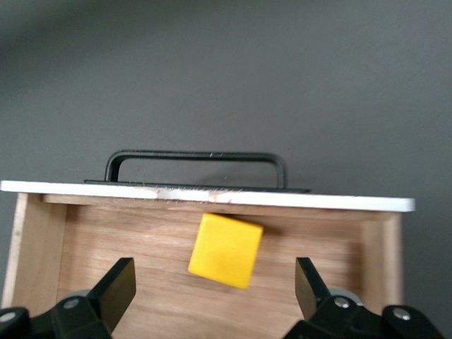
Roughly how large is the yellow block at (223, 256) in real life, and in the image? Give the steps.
Real size ≈ 4.9 cm
Edges: (217, 280), (233, 219)
Size in the image = sqrt((233 - 217)^2 + (280 - 219)^2) = 63 px
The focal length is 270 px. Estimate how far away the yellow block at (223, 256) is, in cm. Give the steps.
Depth = focal length * real size / size in the image = 270 * 4.9 / 63 = 21.0 cm
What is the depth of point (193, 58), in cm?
40.1
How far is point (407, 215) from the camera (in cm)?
35.0
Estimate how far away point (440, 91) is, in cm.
35.3
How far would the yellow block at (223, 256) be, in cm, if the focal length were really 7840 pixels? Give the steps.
Depth = focal length * real size / size in the image = 7840 * 4.9 / 63 = 609.8 cm
